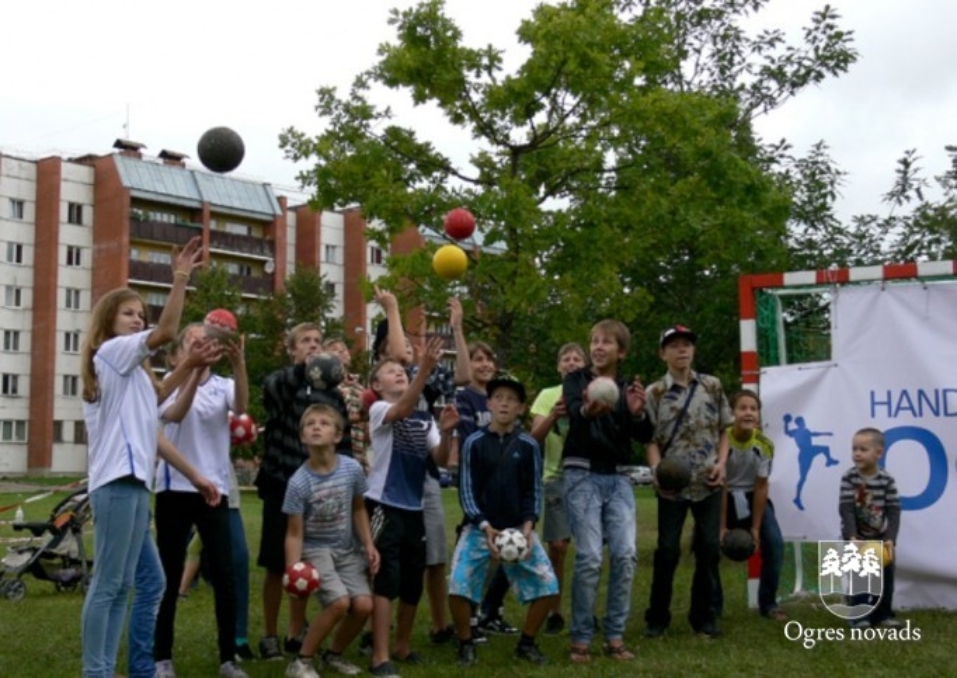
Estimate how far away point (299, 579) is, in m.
6.57
